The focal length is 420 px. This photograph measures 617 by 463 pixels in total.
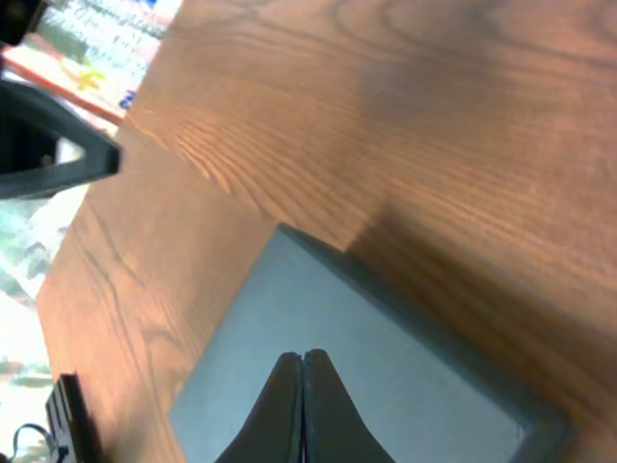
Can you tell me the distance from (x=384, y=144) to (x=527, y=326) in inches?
7.53

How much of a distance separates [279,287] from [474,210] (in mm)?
149

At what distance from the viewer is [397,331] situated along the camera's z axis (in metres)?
0.219

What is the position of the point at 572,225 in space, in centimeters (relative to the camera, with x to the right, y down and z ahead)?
(16.0, -0.4, 25.6)

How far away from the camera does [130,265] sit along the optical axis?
63.7 cm

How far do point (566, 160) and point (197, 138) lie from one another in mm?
490

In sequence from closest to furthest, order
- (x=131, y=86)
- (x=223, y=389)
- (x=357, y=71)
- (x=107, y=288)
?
(x=223, y=389)
(x=357, y=71)
(x=107, y=288)
(x=131, y=86)

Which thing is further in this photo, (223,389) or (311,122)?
(311,122)

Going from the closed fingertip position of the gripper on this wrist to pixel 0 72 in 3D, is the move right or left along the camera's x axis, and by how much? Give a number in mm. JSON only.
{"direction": "left", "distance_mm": 166}

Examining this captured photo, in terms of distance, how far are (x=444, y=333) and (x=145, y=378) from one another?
0.403 metres

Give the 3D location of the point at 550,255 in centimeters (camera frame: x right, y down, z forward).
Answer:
(14.9, 1.5, 25.9)

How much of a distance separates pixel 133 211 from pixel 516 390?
0.641 metres

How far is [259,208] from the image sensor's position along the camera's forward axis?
0.467m

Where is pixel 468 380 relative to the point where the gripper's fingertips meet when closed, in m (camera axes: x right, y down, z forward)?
(0.075, 0.033, 0.095)

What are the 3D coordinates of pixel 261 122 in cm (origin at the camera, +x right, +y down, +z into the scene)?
(-5.9, -13.5, 51.6)

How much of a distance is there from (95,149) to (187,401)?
20.5cm

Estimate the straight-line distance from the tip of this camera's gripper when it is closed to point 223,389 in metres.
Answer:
0.223

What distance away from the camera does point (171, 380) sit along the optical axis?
479 millimetres

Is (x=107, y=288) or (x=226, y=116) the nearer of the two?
(x=226, y=116)

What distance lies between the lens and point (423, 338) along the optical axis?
21.1 cm

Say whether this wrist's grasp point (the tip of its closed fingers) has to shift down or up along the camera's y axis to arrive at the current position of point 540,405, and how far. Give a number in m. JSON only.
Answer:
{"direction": "down", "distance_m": 0.052}

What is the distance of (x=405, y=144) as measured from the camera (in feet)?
1.179

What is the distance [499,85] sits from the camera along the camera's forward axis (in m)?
0.317

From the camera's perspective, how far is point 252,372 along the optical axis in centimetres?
28.0

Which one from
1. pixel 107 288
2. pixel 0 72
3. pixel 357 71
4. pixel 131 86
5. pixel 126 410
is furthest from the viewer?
pixel 131 86

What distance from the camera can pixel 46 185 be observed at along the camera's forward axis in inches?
8.25

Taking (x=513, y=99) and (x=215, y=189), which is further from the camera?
(x=215, y=189)
